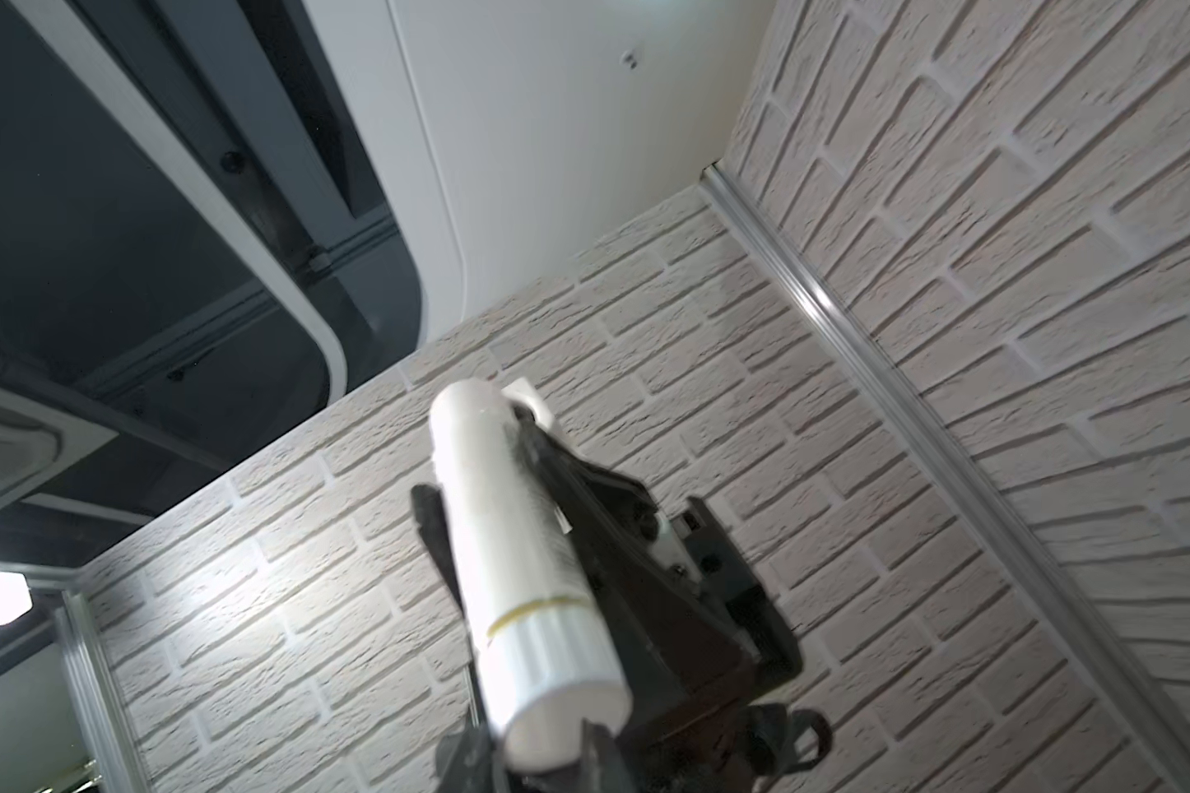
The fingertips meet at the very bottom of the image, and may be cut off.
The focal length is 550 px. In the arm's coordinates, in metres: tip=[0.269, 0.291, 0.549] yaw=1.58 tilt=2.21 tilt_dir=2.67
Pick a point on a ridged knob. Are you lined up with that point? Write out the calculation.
Ridged knob: at (550, 652)
Going straight down, the gripper lands at: (543, 760)
Offset right in the image ≈ 0.009 m
Offset up in the image ≈ -0.010 m, ignoring height (the point only appears above the landing spot because of the viewpoint)
Image right, in the arm's axes = (cos(yaw), sin(yaw)) = (cos(1.58), sin(1.58)) = (-0.009, 1.000)
Image up, in the arm's axes = (-sin(yaw), cos(yaw)) = (-1.000, -0.009)
Move = offset right × image right + offset up × image up = 0.009 × (-0.009, 1.000) + (-0.010) × (-1.000, -0.009) = (0.010, 0.009) m
Goal = tip + move = (0.269, 0.291) + (0.010, 0.009) = (0.279, 0.300) m
Length of the move = √(0.010² + 0.009²) = 0.013 m
Lined up (within 0.02 m)? 0.013 < 0.02, so yes
